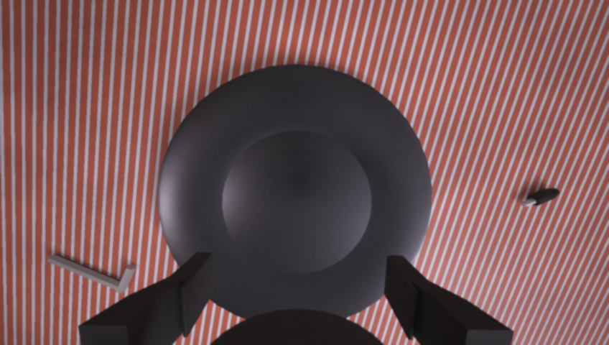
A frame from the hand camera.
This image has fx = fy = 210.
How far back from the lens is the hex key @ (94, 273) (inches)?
8.1
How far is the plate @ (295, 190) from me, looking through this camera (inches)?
7.9
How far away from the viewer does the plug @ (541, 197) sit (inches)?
8.0
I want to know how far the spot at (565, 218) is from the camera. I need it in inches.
8.6
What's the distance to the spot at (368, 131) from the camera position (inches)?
7.3
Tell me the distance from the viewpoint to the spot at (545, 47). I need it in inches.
7.5
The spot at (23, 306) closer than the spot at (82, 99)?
no
